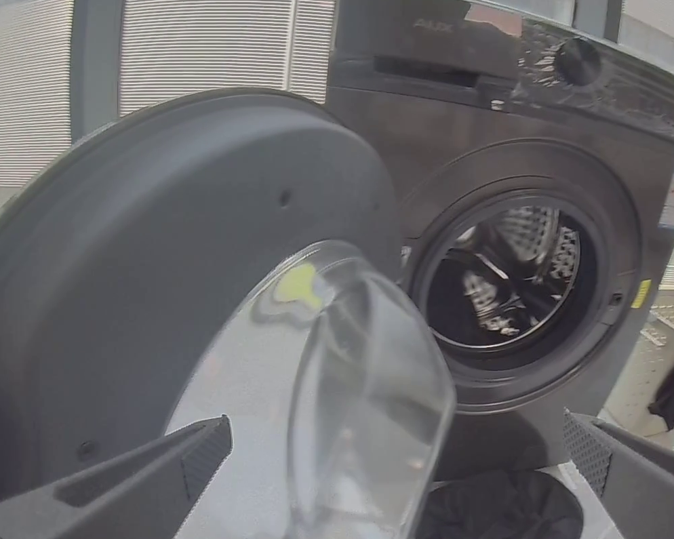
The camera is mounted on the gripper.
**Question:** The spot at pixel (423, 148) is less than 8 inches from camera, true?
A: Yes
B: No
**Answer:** B

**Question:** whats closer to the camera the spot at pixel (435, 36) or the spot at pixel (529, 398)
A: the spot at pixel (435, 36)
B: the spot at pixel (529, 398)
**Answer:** A

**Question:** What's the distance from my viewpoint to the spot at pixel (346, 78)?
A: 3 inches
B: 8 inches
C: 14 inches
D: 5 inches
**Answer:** C

